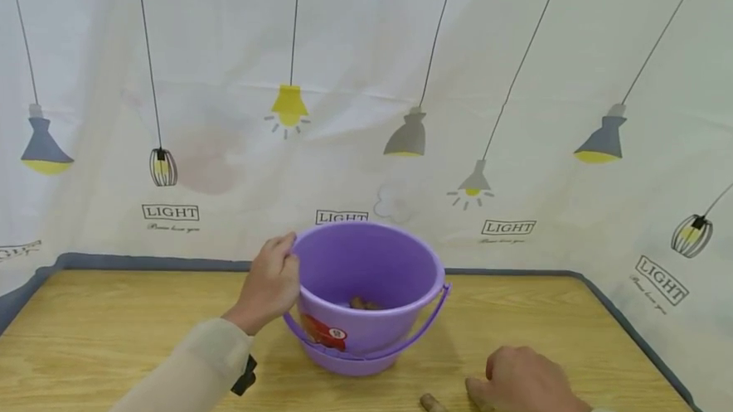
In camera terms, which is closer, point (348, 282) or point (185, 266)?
point (348, 282)

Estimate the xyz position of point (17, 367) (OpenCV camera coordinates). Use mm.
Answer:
(-495, 253, 514)

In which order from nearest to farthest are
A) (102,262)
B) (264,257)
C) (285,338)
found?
(264,257) < (285,338) < (102,262)

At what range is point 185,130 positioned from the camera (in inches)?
23.71

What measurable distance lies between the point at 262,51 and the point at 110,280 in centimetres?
50.7

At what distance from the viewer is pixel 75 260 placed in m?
0.69

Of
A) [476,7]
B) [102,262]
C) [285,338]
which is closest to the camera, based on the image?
[476,7]

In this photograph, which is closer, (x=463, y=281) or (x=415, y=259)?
(x=415, y=259)

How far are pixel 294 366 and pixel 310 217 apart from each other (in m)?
0.28

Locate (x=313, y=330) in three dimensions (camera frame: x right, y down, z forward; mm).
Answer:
(-69, 182, 528)

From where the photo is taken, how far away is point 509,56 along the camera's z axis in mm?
591

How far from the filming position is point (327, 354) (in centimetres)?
51.8

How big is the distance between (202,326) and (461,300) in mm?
485

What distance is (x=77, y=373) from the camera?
0.52 m

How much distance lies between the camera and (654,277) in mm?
679

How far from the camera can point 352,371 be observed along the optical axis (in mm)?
571

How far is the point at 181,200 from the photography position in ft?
2.16

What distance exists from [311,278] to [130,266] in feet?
1.21

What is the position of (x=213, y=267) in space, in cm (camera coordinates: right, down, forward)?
(-28.5, 12.5, 73.8)

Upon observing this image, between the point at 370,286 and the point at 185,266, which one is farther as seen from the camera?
the point at 185,266

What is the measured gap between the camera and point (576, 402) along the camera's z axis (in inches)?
17.32

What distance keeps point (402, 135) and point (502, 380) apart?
38.5 cm

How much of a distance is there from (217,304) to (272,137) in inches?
12.92
